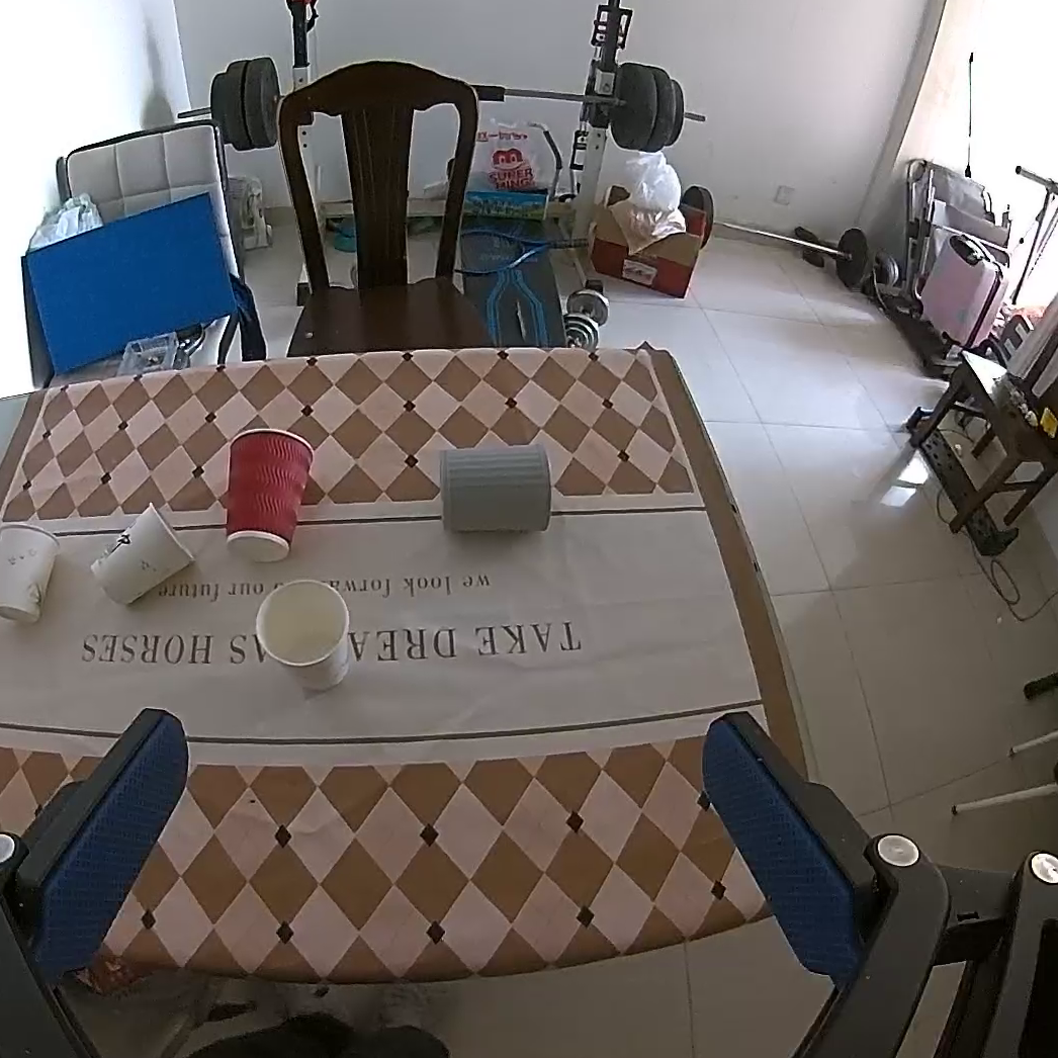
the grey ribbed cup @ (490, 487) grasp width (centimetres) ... 10.1
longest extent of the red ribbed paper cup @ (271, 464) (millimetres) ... 131
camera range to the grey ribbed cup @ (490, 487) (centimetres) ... 57.6
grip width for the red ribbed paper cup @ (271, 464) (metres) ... 0.075
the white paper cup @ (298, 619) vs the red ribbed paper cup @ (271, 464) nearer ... white paper cup
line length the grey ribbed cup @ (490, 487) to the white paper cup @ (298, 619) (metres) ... 0.211
